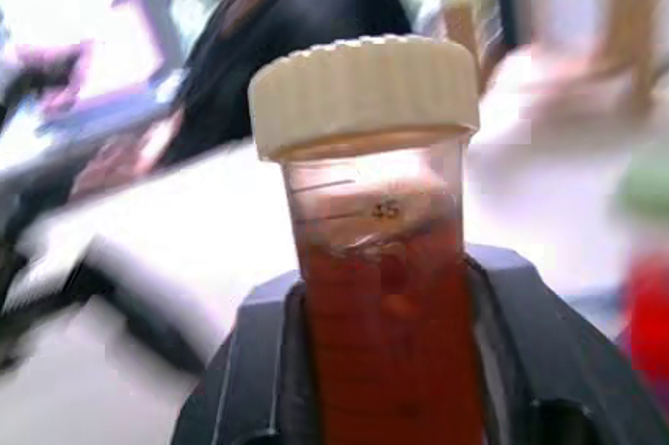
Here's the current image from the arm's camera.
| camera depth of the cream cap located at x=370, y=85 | 0.08 metres |
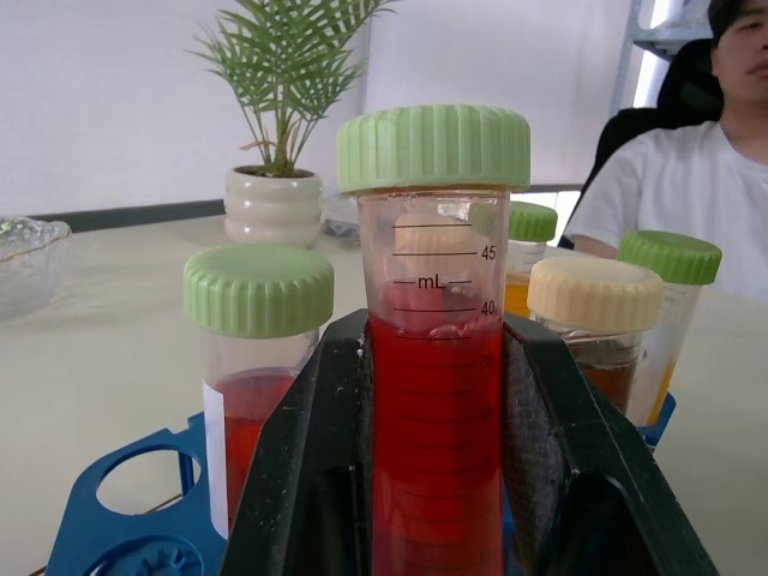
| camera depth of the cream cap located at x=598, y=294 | 0.13 metres |
